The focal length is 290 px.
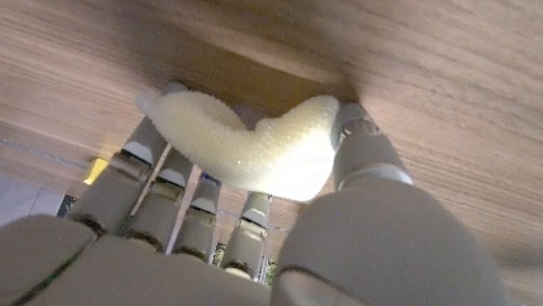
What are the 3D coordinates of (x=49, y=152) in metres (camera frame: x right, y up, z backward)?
(-0.278, 0.002, -0.330)

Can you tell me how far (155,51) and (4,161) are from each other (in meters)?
0.47

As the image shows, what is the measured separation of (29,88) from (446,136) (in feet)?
0.91

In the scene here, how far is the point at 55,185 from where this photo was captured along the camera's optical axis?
494mm

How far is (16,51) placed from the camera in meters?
0.17

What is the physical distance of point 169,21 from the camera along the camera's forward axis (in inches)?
5.09

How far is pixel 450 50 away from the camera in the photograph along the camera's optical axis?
120 mm

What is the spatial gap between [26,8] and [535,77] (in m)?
0.22

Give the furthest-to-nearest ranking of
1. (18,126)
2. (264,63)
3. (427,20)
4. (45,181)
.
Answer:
(45,181) > (18,126) > (264,63) > (427,20)

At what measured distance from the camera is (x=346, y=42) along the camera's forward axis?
12.4 centimetres

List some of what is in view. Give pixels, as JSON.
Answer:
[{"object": "pale sponge", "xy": [250, 137]}]

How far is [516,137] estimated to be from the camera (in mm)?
155

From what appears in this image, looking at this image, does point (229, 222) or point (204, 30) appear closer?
point (204, 30)

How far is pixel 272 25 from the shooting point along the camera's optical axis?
12.3 centimetres

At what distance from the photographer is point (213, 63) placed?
5.76 inches

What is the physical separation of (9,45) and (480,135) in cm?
26.3

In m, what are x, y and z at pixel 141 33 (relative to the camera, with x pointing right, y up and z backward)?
(-0.063, 0.053, -0.138)

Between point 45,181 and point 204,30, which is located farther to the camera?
point 45,181
